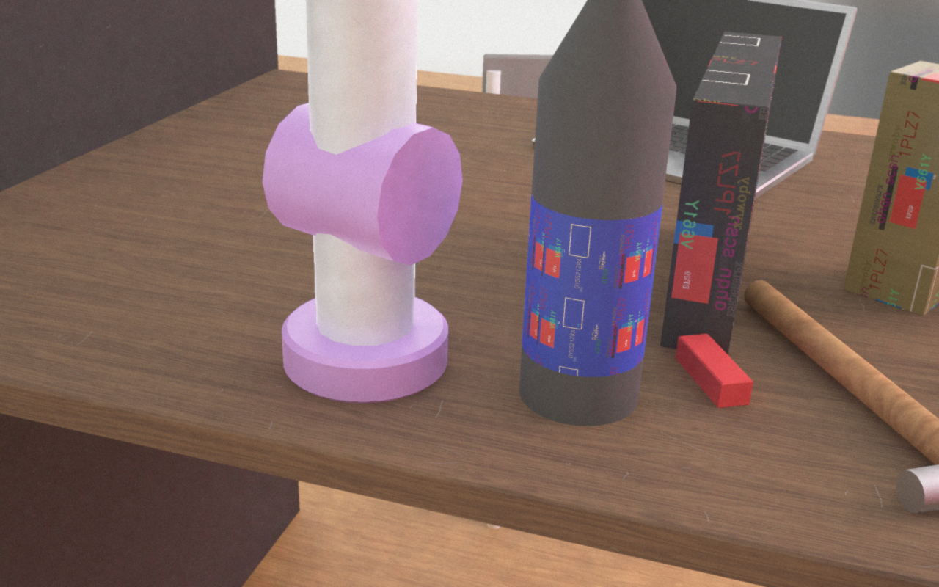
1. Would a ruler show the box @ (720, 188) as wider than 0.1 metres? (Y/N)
N
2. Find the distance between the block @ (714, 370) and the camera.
0.741 metres
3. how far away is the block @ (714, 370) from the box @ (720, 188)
0.136 metres
